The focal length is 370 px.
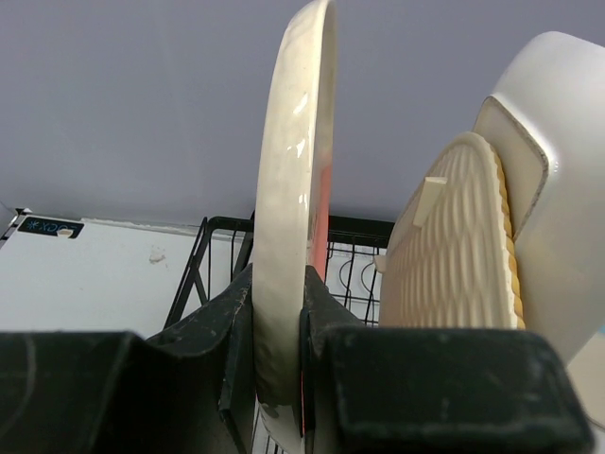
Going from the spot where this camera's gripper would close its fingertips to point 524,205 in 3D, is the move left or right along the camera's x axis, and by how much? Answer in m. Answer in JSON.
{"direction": "right", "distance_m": 0.107}

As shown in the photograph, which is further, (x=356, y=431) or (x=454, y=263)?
(x=454, y=263)

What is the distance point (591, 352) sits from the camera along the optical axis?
21.27 inches

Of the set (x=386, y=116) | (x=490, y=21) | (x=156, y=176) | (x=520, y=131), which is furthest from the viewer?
(x=156, y=176)

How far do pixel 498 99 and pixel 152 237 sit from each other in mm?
584

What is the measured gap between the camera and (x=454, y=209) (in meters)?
0.202

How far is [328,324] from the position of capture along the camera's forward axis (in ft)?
0.276

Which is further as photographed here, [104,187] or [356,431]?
[104,187]

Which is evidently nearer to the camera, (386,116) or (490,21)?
(490,21)

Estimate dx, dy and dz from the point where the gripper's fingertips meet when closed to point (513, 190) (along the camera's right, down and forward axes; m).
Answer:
(0.109, -0.036, 0.024)

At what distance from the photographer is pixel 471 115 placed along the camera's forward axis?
45.7cm

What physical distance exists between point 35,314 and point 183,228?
0.260 m

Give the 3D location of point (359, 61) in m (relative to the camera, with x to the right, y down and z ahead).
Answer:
(0.073, -0.194, 0.422)

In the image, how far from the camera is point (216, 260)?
62.6cm

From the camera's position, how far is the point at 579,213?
0.141m

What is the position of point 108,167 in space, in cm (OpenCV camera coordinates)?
(-30.3, -10.1, 59.6)

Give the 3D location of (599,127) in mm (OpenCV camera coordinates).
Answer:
(115, -39, 139)

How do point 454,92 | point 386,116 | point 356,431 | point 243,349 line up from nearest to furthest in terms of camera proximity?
point 356,431 → point 243,349 → point 454,92 → point 386,116

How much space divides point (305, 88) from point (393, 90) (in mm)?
388

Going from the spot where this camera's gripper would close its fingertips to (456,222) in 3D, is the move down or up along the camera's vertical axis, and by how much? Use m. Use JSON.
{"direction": "up", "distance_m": 0.021}

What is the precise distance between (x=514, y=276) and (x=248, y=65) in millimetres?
388

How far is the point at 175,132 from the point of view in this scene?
532mm

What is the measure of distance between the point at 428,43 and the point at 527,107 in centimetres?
26.5

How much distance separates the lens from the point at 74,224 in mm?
665

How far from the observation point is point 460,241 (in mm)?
189

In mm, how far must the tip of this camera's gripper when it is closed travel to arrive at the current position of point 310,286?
38

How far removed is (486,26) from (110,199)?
612 millimetres
